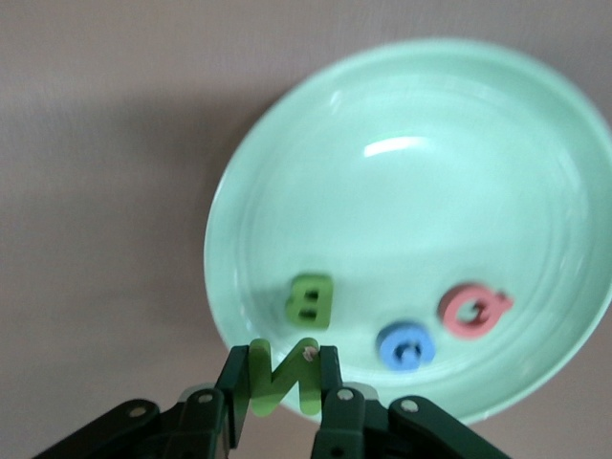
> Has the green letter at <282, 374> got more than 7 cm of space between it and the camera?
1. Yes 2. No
1.
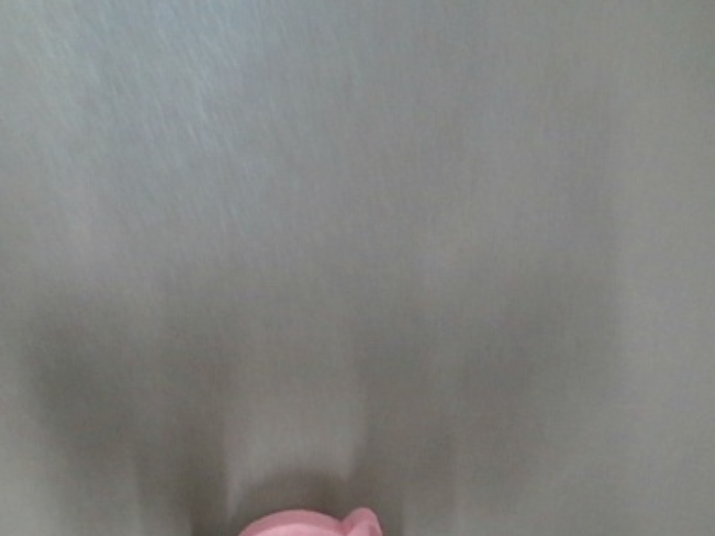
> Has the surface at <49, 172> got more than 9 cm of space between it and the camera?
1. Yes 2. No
1.
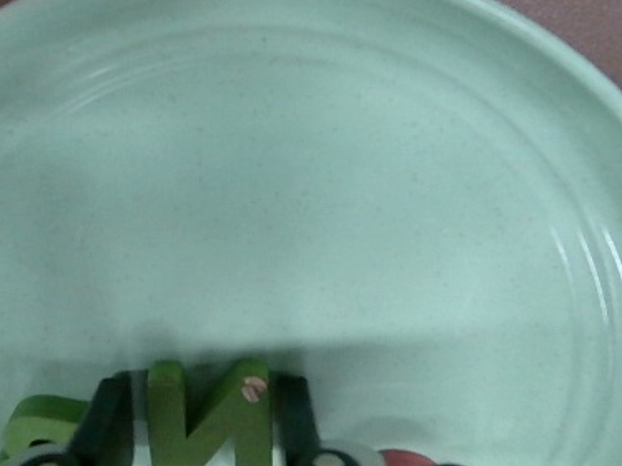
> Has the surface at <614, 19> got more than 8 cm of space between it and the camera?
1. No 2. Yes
2.
